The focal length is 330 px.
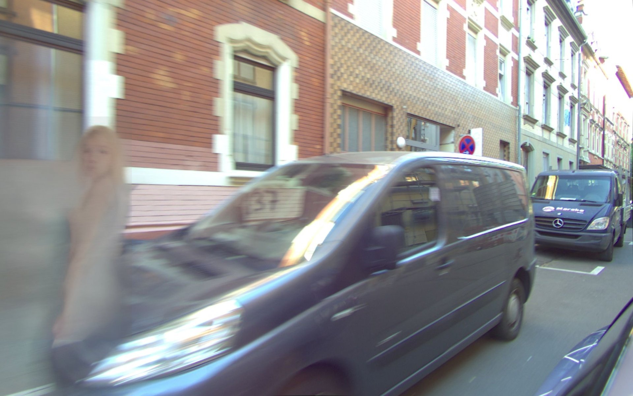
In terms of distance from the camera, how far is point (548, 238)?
326 inches

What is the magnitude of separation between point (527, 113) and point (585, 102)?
12355 millimetres

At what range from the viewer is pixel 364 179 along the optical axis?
213cm

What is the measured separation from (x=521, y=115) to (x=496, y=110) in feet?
8.64

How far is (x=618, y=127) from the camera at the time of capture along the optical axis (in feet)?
111

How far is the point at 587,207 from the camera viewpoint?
26.3 feet

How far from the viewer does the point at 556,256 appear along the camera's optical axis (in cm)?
830

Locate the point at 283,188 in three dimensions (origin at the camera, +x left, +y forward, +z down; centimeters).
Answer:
(21, 241, -4)

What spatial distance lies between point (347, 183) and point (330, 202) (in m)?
0.20

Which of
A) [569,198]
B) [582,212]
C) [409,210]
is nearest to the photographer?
[409,210]

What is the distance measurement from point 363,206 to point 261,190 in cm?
104

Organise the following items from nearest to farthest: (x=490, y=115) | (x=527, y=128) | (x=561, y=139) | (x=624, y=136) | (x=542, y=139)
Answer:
(x=490, y=115)
(x=527, y=128)
(x=542, y=139)
(x=561, y=139)
(x=624, y=136)

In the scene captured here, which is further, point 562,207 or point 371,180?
point 562,207

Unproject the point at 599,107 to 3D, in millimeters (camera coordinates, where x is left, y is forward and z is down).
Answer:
(-23434, 26696, -6816)

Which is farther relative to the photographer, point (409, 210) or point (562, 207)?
point (562, 207)

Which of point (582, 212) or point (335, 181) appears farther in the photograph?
point (582, 212)

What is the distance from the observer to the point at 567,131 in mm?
19742

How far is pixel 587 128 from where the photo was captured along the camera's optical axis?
24469 mm

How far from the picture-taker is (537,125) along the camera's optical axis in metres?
16.5

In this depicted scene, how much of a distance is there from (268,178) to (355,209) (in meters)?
0.93

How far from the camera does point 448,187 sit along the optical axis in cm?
260

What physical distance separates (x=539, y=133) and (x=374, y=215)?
17890 millimetres

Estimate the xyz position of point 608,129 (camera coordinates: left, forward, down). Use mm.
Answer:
(-26555, 29334, -5551)
